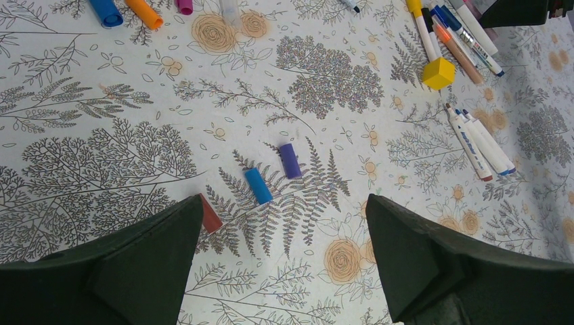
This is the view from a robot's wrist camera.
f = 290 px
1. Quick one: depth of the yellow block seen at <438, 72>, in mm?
342 mm
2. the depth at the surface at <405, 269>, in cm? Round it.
10 cm
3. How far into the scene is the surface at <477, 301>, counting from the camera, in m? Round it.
0.06 m
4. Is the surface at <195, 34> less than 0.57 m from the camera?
yep
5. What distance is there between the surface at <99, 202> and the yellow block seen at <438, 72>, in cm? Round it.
37 cm
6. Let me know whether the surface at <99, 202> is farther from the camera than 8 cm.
yep
